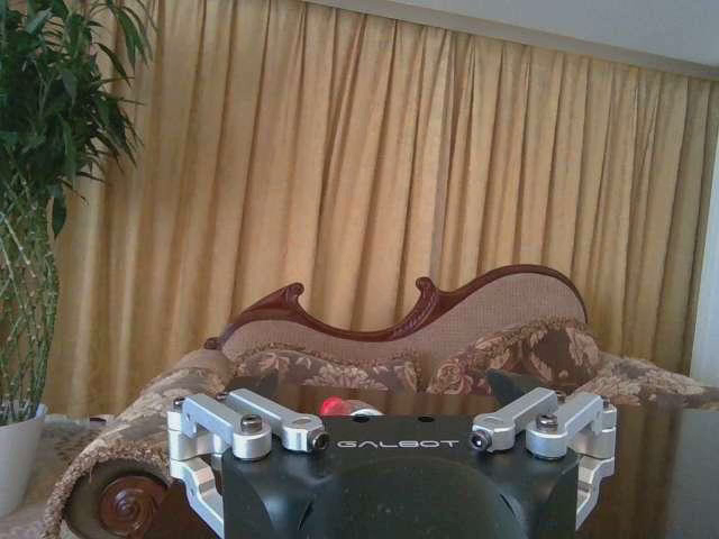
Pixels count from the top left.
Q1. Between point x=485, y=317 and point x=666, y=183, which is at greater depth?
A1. Point x=666, y=183.

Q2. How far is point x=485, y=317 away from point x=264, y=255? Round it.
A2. 1.2 m.

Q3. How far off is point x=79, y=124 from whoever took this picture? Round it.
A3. 1.5 m.

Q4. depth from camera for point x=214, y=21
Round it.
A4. 2.3 m.

